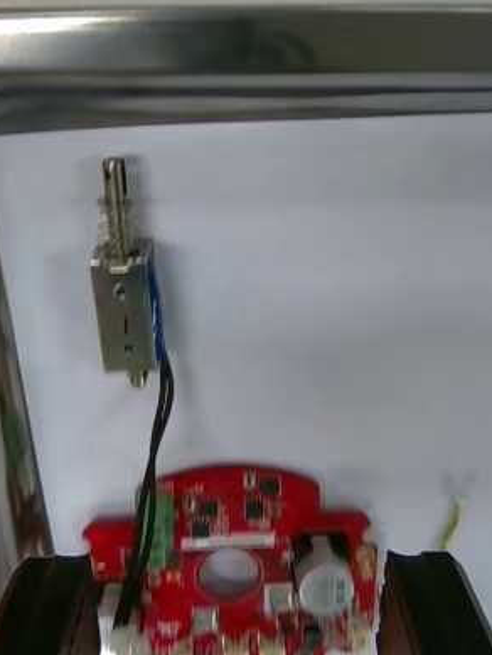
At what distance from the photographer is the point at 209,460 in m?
0.196

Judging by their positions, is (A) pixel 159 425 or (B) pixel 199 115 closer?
(B) pixel 199 115

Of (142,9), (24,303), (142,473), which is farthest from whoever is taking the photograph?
(142,473)

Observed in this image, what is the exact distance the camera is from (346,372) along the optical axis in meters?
0.187

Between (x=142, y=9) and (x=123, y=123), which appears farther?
(x=123, y=123)

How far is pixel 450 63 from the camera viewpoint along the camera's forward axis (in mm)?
122

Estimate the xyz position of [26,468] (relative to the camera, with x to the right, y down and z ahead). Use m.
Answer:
(-0.062, 0.040, 0.191)

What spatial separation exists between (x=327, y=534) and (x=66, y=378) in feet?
0.298

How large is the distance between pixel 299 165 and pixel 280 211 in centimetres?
1.2

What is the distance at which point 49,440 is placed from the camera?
189mm

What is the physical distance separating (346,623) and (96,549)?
81 mm

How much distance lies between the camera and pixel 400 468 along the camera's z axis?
0.668 feet

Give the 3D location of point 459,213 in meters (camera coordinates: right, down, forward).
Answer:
(0.055, -0.029, 0.167)

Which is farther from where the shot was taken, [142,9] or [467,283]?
[467,283]

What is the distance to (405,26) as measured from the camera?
0.389 ft

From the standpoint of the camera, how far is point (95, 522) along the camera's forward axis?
0.664 ft

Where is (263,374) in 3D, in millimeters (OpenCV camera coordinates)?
(5, 13, 185)

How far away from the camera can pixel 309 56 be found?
0.119 meters

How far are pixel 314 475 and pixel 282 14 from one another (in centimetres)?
13.3

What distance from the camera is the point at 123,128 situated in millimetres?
150

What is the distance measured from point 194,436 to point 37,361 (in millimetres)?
49

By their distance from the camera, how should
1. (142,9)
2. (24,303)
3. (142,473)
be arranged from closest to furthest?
(142,9), (24,303), (142,473)

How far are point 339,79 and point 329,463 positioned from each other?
0.382 ft
